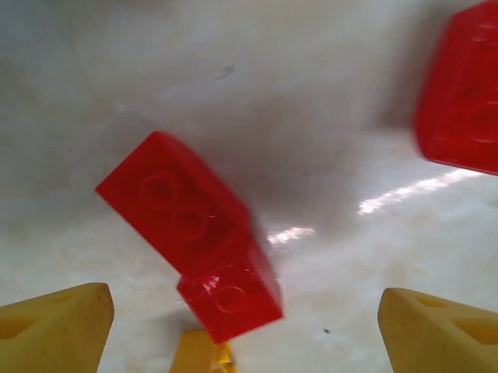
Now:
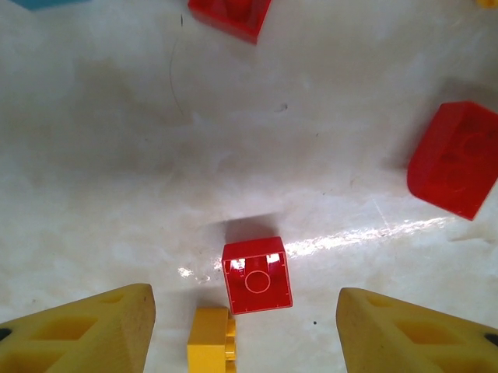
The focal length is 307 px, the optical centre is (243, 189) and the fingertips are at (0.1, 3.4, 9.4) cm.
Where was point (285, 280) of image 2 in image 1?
[265, 291]
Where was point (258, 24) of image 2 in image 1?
out of view
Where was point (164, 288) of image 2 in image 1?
[139, 316]
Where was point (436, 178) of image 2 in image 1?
[455, 127]
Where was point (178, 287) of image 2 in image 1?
[155, 312]
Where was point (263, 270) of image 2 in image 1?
[234, 284]
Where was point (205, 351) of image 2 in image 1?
out of view
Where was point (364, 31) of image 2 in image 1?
out of view
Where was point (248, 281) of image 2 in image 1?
[219, 300]
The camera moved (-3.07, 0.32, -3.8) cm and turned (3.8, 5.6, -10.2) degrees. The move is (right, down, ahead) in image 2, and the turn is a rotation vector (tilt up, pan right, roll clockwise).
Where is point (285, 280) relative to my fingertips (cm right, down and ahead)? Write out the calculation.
In image 1: (265, 291)
Lens distortion: small
With the camera's turn undone = (265, 291) rotated by (-3.8, -5.6, 10.2) degrees = (215, 314)
Disparity in x = 215 - 285 = -70 px
Pixels from centre = 215 - 243 = -28 px
Depth = (focal length × move right - pixels from centre × move ahead) / disparity = (307 × (-3.07) - (-28) × (-3.8)) / (-70) = (-942.49 - 106.4) / (-70) = -1048.89 / (-70) = 15.0 cm
Right of the camera = (x - centre x) × depth / focal length = (285 - 243) × 15.0 / 307 = 2.1 cm
Down from the camera = (y - centre y) × depth / focal length = (280 - 189) × 15.0 / 307 = 4.4 cm
Offset = (right, down, depth) - fingertips = (2.1, 4.4, 15.0) - (0.1, 3.4, 9.4) = (2.0, 1.0, 5.6) cm
Between the fingers? no
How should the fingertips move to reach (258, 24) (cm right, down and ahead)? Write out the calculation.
In image 1: out of view, so can't triangulate
Estimated depth ≈ 12.8 cm
Right of the camera = (x - centre x) × depth / focal length = (258 - 243) × 12.8 / 307 = 0.6 cm
Down from the camera = (y - centre y) × depth / focal length = (24 - 189) × 12.8 / 307 = -6.9 cm
Offset = (right, down, depth) - fingertips = (0.6, -6.9, 12.8) - (0.1, 3.4, 9.4) = (0.5, -10.3, 3.4) cm
Between the fingers? no
